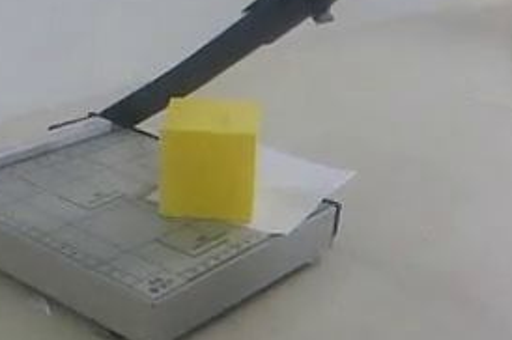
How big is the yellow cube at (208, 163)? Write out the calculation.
Actual size ≈ 7.7 cm
Edges: (204, 217), (213, 100)
Size in the image = √((213 - 204)² + (217 - 100)²) = 117 px
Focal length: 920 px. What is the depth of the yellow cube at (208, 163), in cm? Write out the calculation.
Distance from the camera = focal length × actual size / size in the image = 920 × 7.7 / 117 = 60.5 cm
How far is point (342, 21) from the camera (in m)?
1.144
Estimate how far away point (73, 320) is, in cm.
53.7
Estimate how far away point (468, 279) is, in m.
0.594
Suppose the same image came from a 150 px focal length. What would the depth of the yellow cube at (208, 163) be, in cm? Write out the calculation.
Distance from the camera = focal length × actual size / size in the image = 150 × 7.7 / 117 = 9.9 cm
